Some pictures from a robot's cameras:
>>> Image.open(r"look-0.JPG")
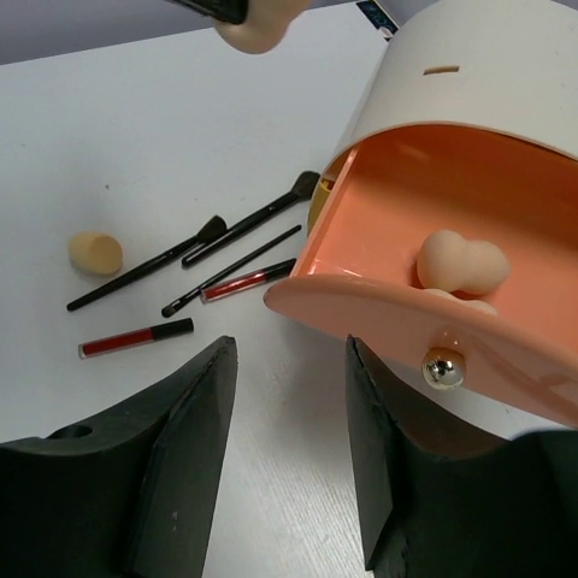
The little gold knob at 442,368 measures twenty-two millimetres across.
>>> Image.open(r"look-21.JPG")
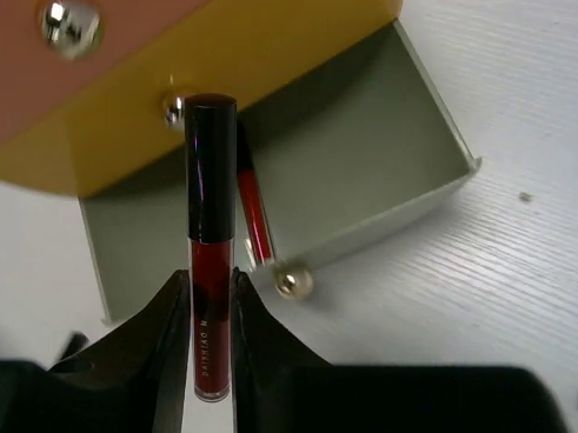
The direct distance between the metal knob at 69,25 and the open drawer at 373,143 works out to one hundred eighty-four millimetres.
